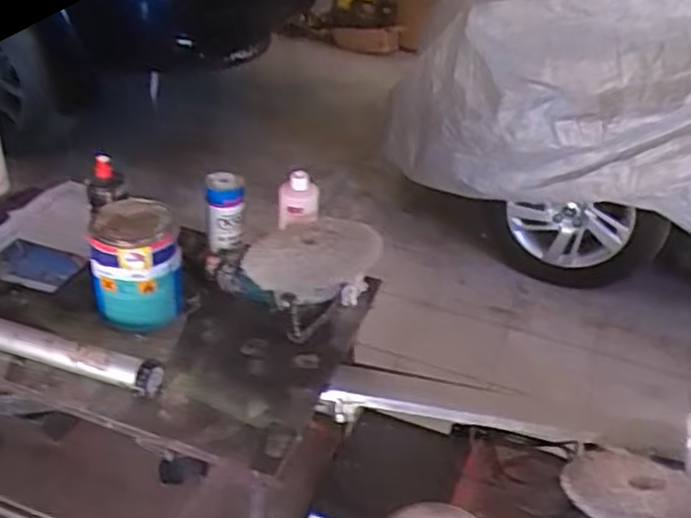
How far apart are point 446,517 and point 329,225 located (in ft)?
3.173

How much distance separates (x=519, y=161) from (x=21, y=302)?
1.645m

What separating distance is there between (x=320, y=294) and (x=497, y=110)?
1.251m

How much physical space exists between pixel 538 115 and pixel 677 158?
48.8 cm

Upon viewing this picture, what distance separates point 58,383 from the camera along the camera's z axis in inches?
48.81

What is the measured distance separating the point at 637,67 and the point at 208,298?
1.670 metres

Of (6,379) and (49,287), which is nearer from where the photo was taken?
(6,379)

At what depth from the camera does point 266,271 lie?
1247 millimetres

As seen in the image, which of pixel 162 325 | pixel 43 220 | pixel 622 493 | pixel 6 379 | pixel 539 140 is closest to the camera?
pixel 622 493

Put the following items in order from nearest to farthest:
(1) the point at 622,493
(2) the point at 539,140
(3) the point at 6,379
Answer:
(1) the point at 622,493 → (3) the point at 6,379 → (2) the point at 539,140

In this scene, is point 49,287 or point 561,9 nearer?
point 49,287

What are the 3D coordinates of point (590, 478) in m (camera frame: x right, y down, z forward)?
(0.409, 0.367, 1.135)

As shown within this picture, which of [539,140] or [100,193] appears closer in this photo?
[100,193]

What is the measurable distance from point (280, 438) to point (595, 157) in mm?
1723

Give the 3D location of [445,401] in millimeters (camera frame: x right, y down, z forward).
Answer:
(226, 323, 1538)

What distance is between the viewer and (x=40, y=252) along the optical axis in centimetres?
164.7

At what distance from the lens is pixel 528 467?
1.411 metres

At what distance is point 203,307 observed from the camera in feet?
4.875

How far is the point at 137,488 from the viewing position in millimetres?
1640

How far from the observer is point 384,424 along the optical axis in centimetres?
156.1

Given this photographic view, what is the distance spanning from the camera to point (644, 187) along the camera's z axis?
2.365 metres

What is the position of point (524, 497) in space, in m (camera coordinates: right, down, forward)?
(0.351, 0.469, 1.335)

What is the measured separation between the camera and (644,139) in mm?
2298
